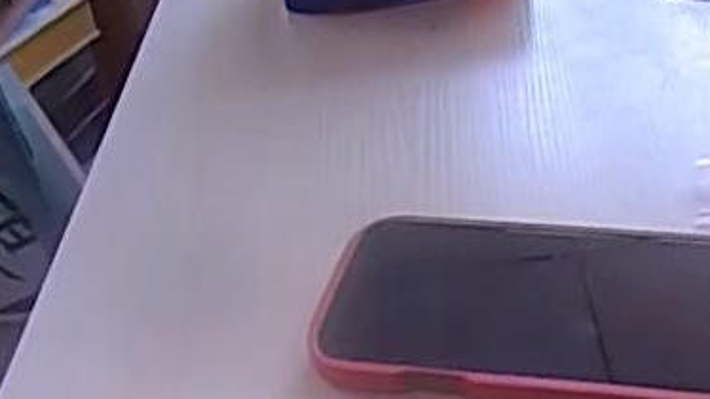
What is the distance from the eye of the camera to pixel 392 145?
1.761 feet

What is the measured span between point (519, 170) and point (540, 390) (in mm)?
154

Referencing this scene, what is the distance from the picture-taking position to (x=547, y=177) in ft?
1.653

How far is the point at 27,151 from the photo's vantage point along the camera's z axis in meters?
1.131

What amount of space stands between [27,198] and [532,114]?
76.7cm

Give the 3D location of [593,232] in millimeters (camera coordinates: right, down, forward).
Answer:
(94, 13, 430)

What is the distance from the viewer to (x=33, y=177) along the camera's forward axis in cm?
115.8

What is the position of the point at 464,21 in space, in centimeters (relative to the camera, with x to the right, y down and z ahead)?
(6.4, -10.4, 64.0)

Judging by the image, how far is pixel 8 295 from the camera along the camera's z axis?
4.124 feet

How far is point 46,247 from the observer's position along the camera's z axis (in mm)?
1216

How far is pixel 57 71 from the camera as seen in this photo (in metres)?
1.296

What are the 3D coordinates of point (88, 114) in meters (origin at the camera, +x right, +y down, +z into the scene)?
(-0.301, -0.099, 1.318)

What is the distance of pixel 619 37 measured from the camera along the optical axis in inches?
22.31

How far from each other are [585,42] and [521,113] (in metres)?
0.057

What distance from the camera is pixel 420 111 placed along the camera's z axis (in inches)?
21.12

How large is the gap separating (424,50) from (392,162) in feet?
0.454

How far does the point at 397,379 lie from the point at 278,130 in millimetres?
195

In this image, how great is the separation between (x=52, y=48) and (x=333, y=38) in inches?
28.51
